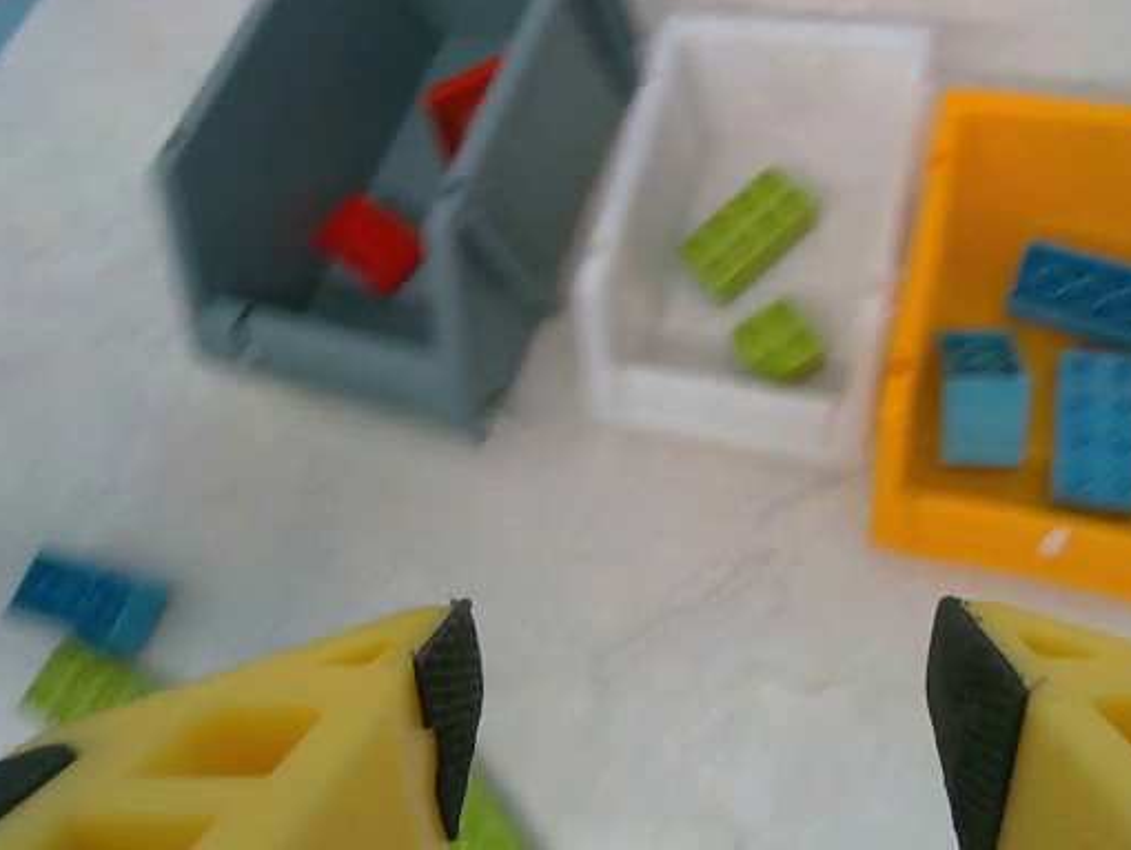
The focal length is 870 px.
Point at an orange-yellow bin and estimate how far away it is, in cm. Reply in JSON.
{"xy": [1032, 542], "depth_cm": 30.9}
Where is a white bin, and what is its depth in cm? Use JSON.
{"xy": [721, 396], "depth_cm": 35.2}
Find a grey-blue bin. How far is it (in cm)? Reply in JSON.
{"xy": [280, 118], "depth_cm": 41.9}
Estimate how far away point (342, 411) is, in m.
0.44
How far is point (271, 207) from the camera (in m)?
0.42
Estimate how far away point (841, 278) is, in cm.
41.0
